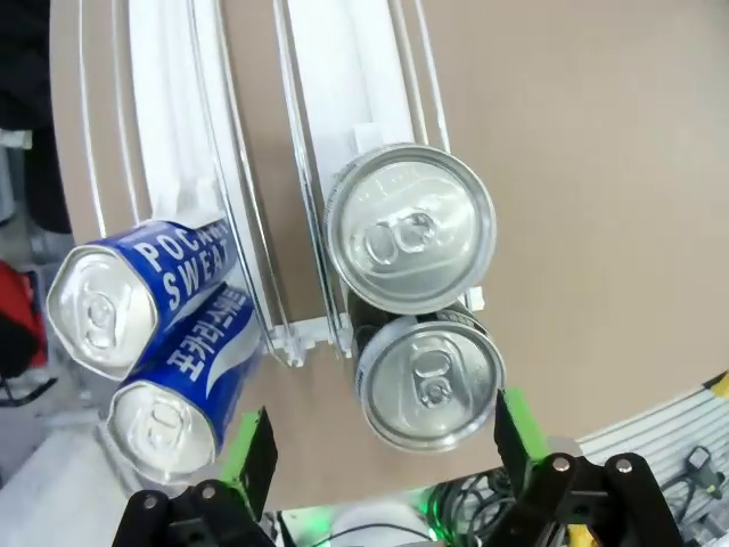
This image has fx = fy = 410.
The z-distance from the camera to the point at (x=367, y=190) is 125 millimeters.
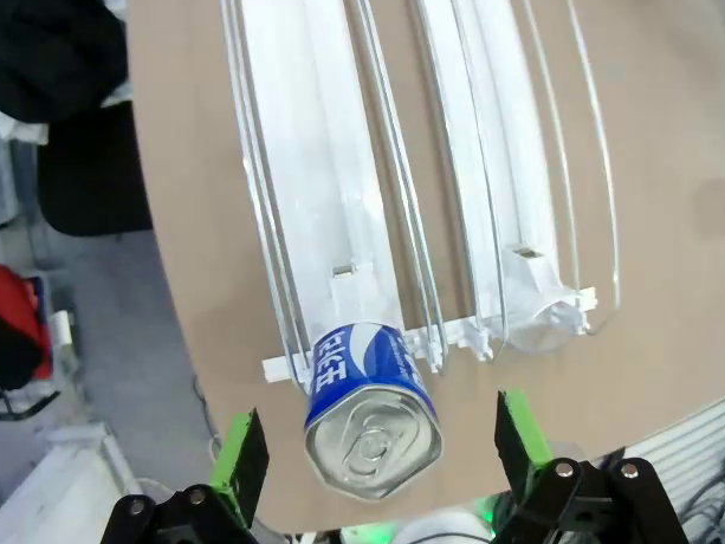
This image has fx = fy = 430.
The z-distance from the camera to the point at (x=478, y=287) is 279 millimeters.
